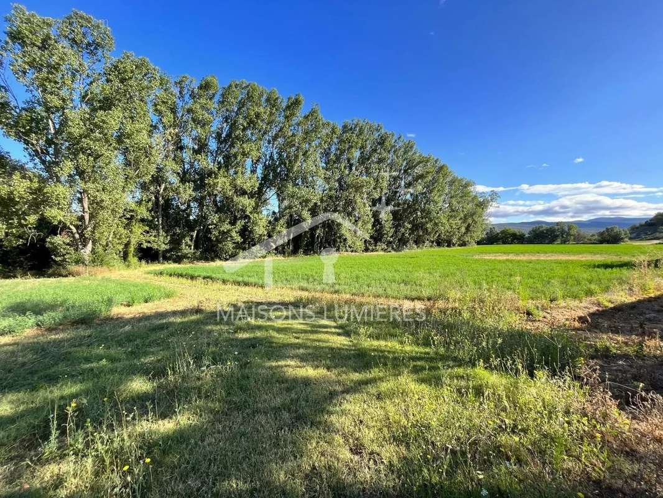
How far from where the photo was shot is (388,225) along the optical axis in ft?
165

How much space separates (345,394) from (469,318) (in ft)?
18.0

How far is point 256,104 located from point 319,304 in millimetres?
30304

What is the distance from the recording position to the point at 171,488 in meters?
2.15

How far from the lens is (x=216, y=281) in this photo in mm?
15906

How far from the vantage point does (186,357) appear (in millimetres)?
4789

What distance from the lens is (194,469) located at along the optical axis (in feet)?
7.85

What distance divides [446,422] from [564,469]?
1.01 m

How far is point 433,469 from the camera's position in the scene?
228 cm

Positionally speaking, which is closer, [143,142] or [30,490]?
[30,490]

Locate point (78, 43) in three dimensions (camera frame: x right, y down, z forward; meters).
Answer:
(-20.21, -16.38, 20.02)

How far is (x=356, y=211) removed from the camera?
43.4m

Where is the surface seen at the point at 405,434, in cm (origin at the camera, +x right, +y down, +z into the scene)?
(83, 207, 281)

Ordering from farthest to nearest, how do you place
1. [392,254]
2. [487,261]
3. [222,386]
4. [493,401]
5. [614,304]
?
1. [392,254]
2. [487,261]
3. [614,304]
4. [222,386]
5. [493,401]

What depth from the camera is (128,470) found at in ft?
7.80

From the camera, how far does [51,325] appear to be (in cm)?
773

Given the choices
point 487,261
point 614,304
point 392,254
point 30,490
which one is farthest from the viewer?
point 392,254

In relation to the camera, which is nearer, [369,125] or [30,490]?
[30,490]

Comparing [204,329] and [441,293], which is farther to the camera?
[441,293]

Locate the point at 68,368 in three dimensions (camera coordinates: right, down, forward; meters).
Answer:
(-4.81, 2.19, 4.59)

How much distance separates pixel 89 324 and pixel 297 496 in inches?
374

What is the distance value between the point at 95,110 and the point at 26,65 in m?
3.84

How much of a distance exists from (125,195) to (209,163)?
9144 millimetres
